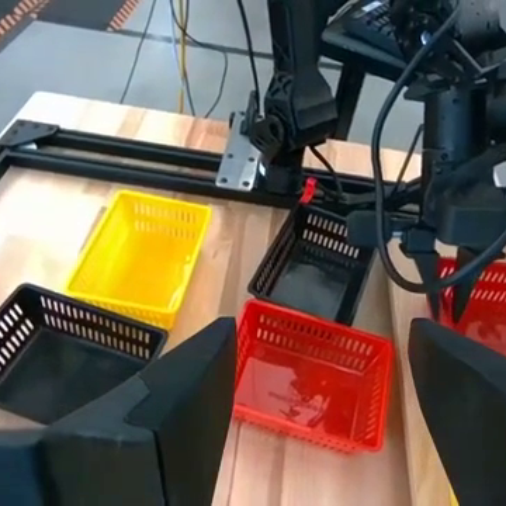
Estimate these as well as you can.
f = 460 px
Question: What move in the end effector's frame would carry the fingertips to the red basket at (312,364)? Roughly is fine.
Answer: The hand-frame displacement from the fingertips to the red basket at (312,364) is 1 inch to the right, 8 inches down and 12 inches forward.

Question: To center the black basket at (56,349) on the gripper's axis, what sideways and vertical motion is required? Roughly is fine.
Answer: It's 9 inches to the left and 7 inches down.

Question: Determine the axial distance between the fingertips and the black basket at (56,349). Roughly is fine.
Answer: About 12 inches along the axis.

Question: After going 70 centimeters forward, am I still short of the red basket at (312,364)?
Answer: no

